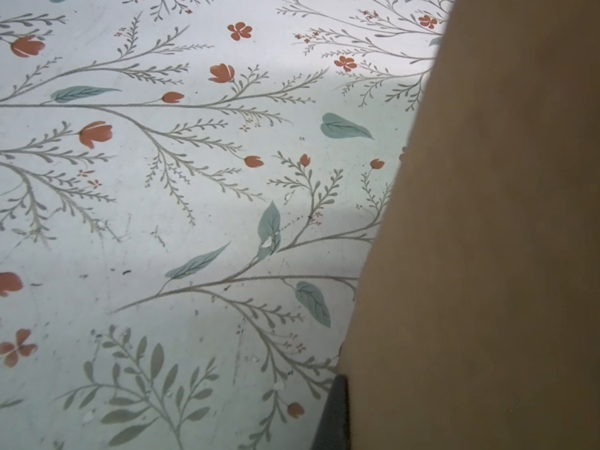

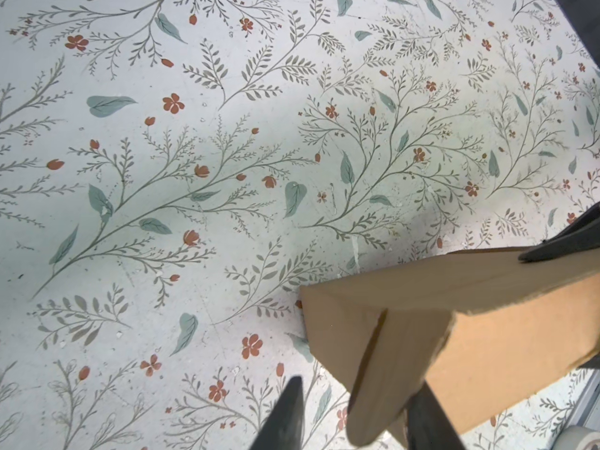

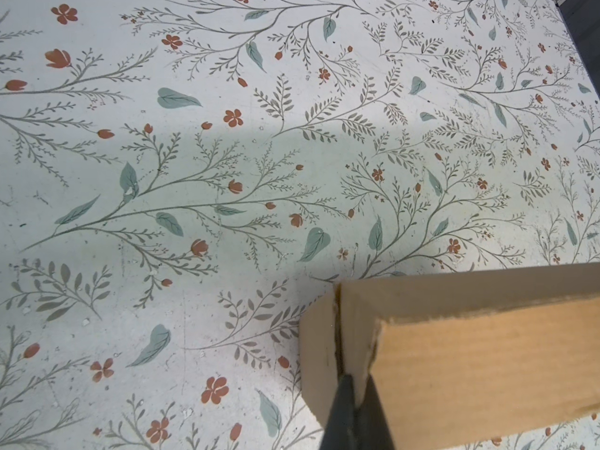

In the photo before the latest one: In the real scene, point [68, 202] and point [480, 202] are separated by 0.38 m, point to point.
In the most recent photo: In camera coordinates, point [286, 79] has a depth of 0.32 m.
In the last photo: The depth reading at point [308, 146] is 0.30 m.
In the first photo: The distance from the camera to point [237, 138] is 0.19 m.
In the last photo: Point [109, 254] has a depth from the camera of 0.24 m.
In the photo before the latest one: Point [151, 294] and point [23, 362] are 0.08 m apart.
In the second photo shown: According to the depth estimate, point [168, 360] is 0.26 m from the camera.
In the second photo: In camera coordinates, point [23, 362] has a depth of 0.24 m.
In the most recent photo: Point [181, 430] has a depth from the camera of 0.23 m.
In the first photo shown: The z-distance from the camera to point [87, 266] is 0.16 m.
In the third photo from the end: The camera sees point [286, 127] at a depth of 0.19 m.
